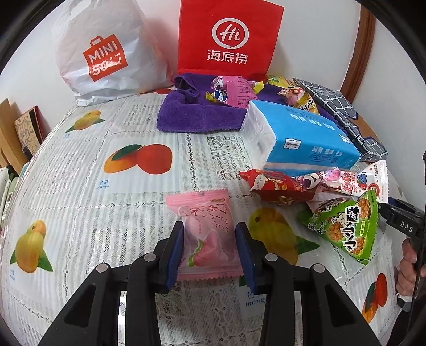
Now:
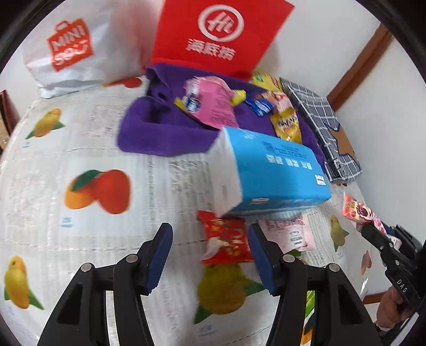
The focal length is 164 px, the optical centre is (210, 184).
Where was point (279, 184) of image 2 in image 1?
[307, 133]
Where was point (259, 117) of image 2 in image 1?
hidden
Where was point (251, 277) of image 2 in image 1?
[300, 234]
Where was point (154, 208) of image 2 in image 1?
[195, 169]
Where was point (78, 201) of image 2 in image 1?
[118, 166]
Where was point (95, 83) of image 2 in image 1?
[130, 93]
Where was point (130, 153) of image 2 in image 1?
[169, 133]
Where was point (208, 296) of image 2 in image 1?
hidden
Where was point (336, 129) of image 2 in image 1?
[354, 117]
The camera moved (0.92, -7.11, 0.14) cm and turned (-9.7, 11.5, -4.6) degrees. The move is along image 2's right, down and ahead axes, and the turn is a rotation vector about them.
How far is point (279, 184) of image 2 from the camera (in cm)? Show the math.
Same point in image 1: (307, 133)
Lens distortion: too large to triangulate
Depth ≈ 15.0 cm
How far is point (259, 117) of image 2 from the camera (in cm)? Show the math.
Same point in image 1: hidden, so can't triangulate
Depth ≈ 30.5 cm
